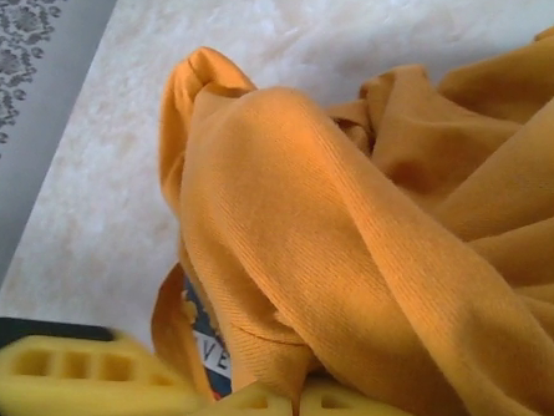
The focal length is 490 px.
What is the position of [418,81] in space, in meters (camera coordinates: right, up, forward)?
(0.068, 0.061, 0.235)

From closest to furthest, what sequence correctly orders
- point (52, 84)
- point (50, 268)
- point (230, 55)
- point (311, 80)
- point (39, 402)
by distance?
point (39, 402), point (311, 80), point (230, 55), point (50, 268), point (52, 84)

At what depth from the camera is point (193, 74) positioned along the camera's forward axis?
0.227m

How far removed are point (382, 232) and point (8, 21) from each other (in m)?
0.678

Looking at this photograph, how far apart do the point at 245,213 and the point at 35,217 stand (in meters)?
0.566

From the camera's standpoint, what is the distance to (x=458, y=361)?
0.071 metres

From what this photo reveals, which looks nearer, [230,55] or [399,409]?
[399,409]

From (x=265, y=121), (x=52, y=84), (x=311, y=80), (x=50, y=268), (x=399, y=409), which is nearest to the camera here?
(x=399, y=409)

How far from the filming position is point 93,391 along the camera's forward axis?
14.3 cm

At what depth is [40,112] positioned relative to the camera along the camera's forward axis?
0.651 metres

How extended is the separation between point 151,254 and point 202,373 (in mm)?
134

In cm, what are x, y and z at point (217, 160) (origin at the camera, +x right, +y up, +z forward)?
(-1.2, 0.9, 9.7)

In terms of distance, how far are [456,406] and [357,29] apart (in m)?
0.301

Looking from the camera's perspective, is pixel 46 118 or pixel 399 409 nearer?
pixel 399 409

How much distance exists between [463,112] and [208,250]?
16.7cm

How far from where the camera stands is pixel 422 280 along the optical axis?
7.4 centimetres

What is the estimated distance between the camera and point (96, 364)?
0.151 m

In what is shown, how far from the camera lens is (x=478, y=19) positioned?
27.4cm

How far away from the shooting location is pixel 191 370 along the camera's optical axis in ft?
1.014

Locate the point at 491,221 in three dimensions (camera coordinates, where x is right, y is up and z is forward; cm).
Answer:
(6.6, -0.4, 14.9)

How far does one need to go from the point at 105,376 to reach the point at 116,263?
298mm

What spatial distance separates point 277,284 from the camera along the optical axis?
0.082m
